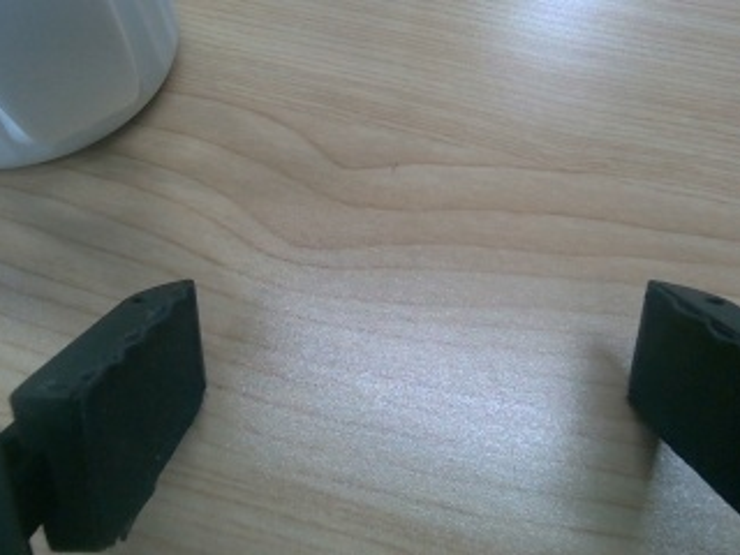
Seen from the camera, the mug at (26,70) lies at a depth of 9.9cm.
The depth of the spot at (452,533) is 9.1cm.
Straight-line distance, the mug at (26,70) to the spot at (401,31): 9.8cm.
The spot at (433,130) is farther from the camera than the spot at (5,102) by 3.0cm.
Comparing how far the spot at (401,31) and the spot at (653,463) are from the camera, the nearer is the spot at (653,463).
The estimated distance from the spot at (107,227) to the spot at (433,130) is 8.5cm.
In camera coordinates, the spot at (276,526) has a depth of 9.2cm.
